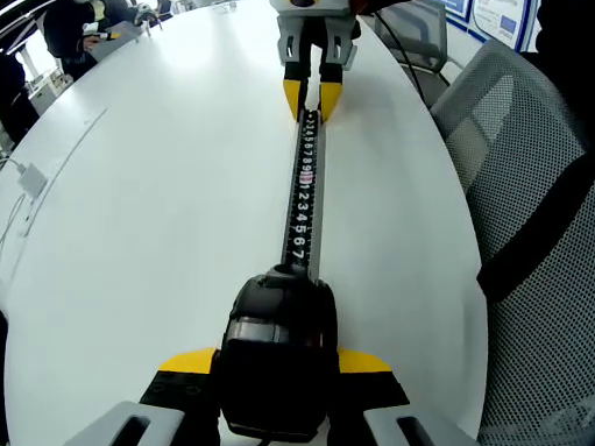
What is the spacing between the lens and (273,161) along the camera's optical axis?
0.24m

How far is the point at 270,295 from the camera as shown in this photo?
0.08m

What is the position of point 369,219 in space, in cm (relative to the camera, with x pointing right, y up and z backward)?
(6.1, 0.3, -20.3)

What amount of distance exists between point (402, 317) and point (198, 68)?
0.52 metres

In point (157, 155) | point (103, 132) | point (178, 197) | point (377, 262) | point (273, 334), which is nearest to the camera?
point (273, 334)

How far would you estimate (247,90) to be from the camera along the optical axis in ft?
1.05

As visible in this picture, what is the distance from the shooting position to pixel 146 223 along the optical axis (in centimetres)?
20.4

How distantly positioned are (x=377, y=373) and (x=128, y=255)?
0.22m

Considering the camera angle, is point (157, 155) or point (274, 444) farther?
point (157, 155)

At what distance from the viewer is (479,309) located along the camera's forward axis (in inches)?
6.26

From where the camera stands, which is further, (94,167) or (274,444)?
(94,167)

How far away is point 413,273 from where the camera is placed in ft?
0.58

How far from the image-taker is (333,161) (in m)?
0.24

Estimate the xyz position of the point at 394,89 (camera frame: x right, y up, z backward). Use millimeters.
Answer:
(152, 210, -324)

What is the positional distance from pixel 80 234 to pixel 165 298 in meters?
0.15

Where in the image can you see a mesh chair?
(545, 305)

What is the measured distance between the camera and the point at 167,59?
45.8 centimetres

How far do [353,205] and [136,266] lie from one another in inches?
7.80
